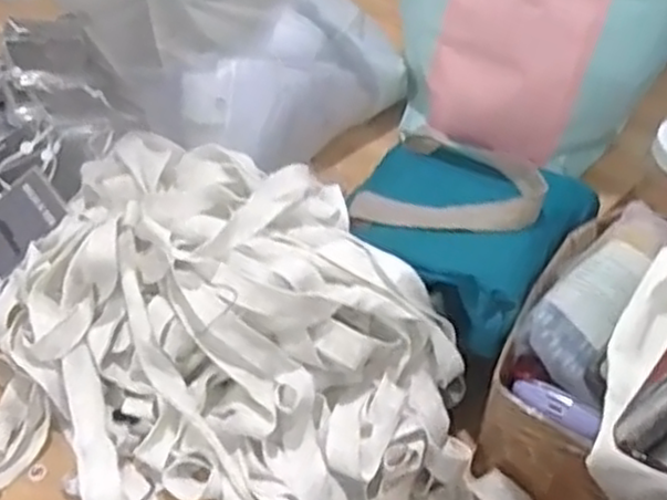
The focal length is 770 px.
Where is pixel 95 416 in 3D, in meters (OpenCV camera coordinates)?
(-0.158, 0.108, 0.517)

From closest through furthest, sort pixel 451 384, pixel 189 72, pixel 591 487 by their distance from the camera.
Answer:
pixel 591 487 → pixel 451 384 → pixel 189 72

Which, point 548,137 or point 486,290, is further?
point 548,137

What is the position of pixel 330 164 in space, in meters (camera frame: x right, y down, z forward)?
(-0.005, -0.085, 0.752)

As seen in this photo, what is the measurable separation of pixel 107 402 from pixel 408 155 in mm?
310

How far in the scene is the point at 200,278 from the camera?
0.530m

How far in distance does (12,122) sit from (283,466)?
437mm

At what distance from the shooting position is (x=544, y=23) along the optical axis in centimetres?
63.1

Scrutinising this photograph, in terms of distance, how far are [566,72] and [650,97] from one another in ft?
0.740

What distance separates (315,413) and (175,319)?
0.111 meters

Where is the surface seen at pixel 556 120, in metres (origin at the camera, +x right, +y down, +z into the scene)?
(0.193, -0.115, 0.677)

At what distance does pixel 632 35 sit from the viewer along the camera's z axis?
637 millimetres

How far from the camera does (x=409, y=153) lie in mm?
656

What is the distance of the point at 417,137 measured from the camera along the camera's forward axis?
653 mm

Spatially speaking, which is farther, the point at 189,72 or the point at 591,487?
the point at 189,72

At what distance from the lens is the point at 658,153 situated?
2.165 feet

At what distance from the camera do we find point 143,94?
0.706m

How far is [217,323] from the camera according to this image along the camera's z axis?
0.497 m

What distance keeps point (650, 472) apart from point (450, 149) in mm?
286

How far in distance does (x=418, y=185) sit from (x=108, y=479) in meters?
0.330

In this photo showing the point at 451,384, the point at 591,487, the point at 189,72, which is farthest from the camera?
the point at 189,72

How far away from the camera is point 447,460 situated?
0.524m
